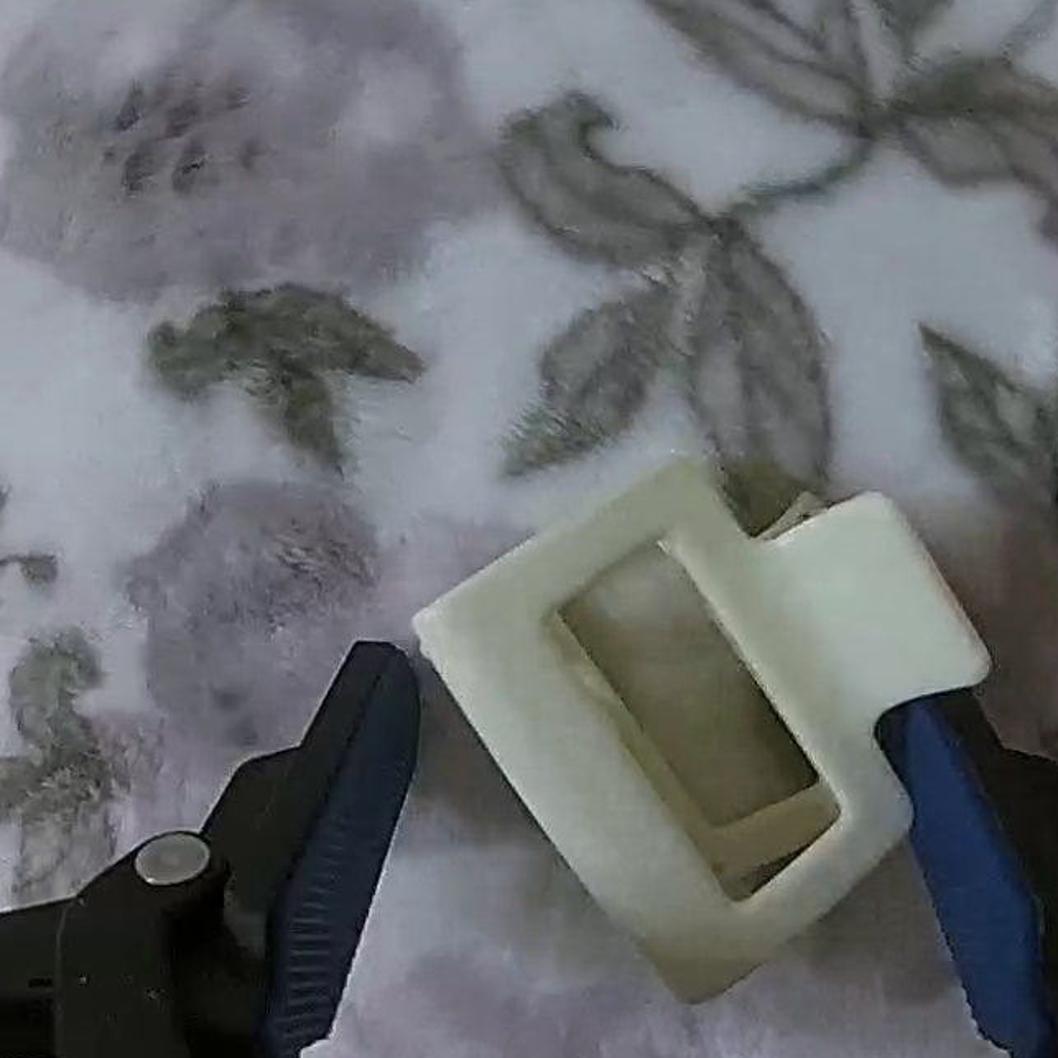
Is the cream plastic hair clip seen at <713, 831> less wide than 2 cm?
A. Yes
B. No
B.
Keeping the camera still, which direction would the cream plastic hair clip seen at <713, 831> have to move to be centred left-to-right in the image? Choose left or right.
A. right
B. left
B.
